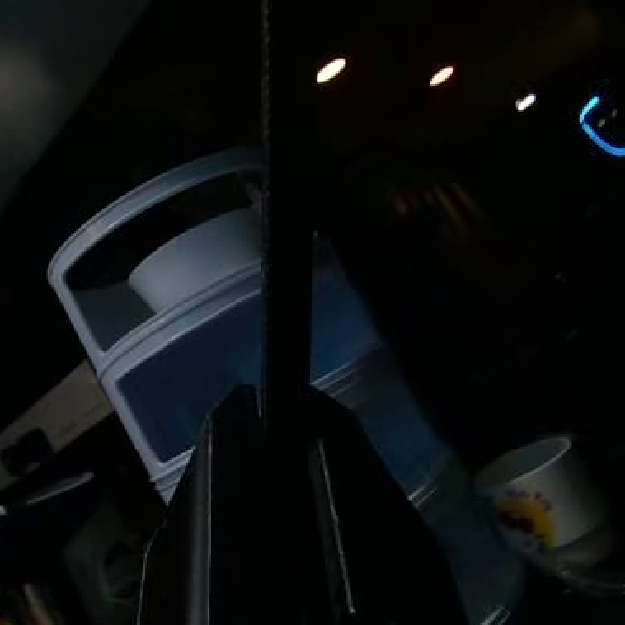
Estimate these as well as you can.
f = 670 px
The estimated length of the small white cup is 10.3cm.
